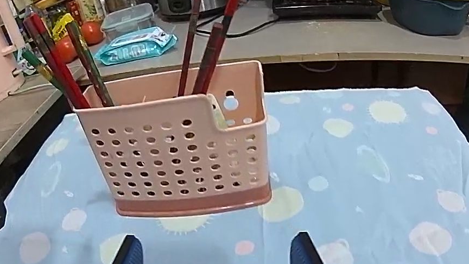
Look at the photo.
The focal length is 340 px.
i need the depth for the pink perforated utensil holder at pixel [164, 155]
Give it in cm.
Approximately 32.8 centimeters.

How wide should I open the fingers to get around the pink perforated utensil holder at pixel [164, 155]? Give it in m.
Approximately 0.177 meters.

